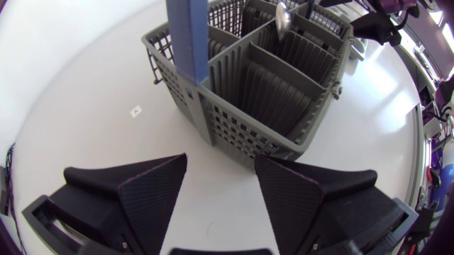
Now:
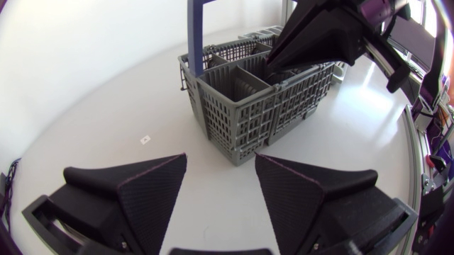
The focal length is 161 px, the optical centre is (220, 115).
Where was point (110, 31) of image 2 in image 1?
out of view
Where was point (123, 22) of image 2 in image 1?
out of view
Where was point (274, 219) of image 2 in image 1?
on the gripper
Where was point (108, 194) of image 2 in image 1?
on the gripper
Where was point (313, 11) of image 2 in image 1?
out of view
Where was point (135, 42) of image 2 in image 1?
out of view
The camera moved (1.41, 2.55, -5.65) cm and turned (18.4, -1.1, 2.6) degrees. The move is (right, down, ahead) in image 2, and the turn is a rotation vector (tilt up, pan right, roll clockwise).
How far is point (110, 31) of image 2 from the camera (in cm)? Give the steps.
Same point in image 1: out of view, so can't triangulate
Depth ≈ 40.5 cm
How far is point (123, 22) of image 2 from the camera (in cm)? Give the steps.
Same point in image 1: out of view, so can't triangulate
Depth ≈ 42.6 cm
